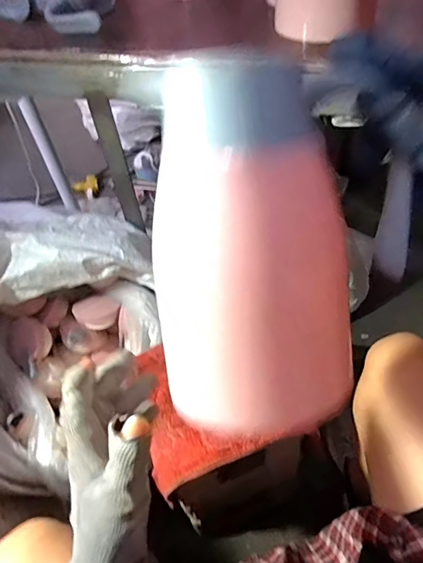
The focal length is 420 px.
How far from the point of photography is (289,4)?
594 mm

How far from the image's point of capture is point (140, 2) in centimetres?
81.8

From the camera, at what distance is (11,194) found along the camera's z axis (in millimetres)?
1707

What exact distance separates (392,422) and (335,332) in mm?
238

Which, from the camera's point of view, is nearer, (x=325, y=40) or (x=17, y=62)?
(x=325, y=40)

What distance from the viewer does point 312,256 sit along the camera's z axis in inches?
10.55

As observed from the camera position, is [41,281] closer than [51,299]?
Yes

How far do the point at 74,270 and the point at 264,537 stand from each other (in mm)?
627

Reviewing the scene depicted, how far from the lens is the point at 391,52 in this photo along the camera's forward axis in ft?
0.806

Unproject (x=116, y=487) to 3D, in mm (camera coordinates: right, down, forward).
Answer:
(-60, 131, 263)

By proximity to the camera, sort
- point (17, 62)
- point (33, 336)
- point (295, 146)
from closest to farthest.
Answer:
point (295, 146) → point (17, 62) → point (33, 336)

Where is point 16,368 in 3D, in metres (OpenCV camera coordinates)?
(-0.338, 0.153, 0.748)

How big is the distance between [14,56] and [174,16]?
332 mm

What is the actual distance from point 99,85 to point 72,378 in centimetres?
48.6

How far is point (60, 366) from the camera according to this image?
78.5 cm

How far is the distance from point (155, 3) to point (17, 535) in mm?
873

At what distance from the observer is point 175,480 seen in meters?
0.520

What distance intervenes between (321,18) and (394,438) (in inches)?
21.59

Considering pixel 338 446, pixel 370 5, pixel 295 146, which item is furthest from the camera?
pixel 338 446

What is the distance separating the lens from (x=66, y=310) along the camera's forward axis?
2.707ft

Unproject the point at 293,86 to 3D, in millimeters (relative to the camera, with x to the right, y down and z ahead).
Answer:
(46, -109, 240)

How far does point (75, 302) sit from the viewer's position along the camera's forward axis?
813 mm

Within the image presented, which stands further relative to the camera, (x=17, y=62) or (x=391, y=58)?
(x=17, y=62)
